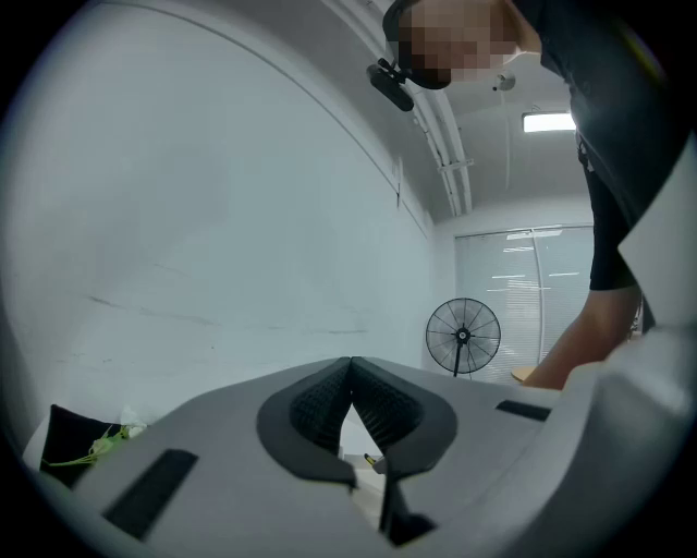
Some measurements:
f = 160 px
<question>Which has more distance from the camera: point (455, 278) or point (390, 408)?</question>
<answer>Of point (390, 408) and point (455, 278), the one farther from the camera is point (455, 278).</answer>
<question>How far from the camera would you say point (426, 295) is? [mm]</question>
<answer>From where the picture was taken, point (426, 295) is about 1655 mm away.</answer>
<question>camera to point (369, 343) distance pls
[mm]</question>
<answer>Looking through the camera, point (369, 343) is about 847 mm away.</answer>
<question>Which is further into the scene, point (251, 215) or point (196, 276)?</question>
<answer>Comparing how far point (251, 215) and point (196, 276) are from the camera, the farther is point (251, 215).</answer>
<question>So how far away from us is point (263, 247) in this picture? [mm]</question>
<answer>Point (263, 247) has a depth from the camera of 450 mm.</answer>
